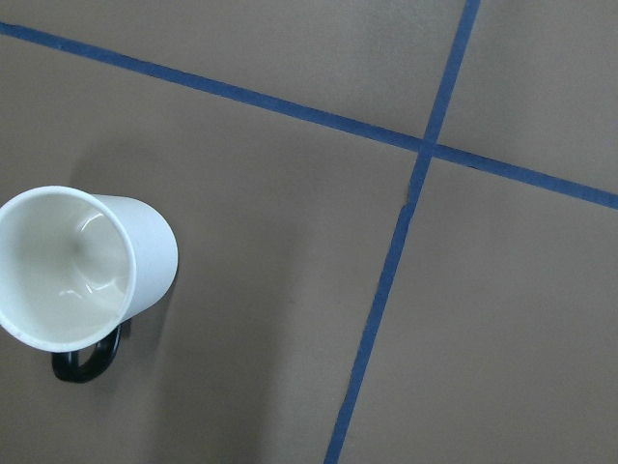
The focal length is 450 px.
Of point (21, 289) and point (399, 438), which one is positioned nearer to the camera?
point (21, 289)

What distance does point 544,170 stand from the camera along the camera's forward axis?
0.328 metres

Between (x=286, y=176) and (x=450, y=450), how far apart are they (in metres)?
0.244

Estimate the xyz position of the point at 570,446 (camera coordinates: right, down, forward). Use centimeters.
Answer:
(19.7, 16.3, 33.6)

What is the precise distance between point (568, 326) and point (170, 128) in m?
0.335

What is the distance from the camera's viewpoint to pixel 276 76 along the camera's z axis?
335mm

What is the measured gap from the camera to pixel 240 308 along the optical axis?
0.347m

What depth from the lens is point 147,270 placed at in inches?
11.13

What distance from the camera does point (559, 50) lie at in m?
0.322

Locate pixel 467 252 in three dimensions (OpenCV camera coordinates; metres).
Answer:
(0.118, 0.017, 0.334)

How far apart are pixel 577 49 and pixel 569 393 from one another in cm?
25.4

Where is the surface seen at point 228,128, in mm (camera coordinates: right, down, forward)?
(-62, -78, 339)

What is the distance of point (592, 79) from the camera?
0.322 m

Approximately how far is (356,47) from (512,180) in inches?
5.94

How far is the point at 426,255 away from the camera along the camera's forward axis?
0.336 metres

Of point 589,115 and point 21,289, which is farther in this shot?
point 589,115

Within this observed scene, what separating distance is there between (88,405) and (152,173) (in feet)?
0.629

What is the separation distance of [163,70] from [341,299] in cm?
22.0

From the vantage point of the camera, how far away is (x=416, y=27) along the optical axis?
1.075 feet

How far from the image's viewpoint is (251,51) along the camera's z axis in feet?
1.098
